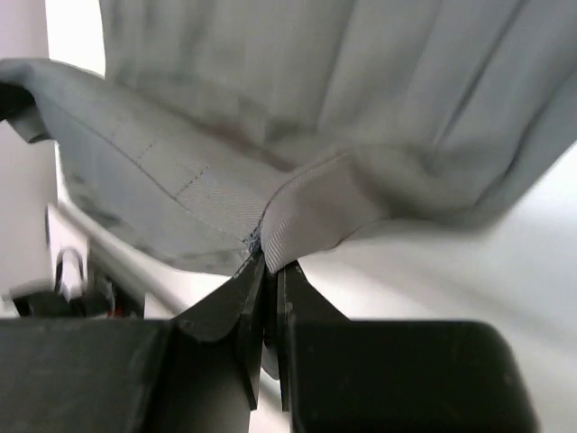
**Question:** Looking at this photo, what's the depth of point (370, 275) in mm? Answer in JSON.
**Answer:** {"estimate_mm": 293}

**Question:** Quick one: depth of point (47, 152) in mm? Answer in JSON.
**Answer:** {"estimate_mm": 723}

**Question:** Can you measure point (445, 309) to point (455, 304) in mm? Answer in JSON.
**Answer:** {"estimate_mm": 9}

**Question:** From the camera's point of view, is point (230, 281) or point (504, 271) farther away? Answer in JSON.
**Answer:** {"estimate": "point (504, 271)"}

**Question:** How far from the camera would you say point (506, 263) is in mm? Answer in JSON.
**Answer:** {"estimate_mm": 228}

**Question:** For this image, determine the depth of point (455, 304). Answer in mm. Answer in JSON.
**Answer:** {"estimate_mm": 253}

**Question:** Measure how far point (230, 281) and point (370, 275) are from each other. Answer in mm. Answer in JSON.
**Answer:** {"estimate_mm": 207}

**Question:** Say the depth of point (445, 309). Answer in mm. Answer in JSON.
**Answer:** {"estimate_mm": 258}

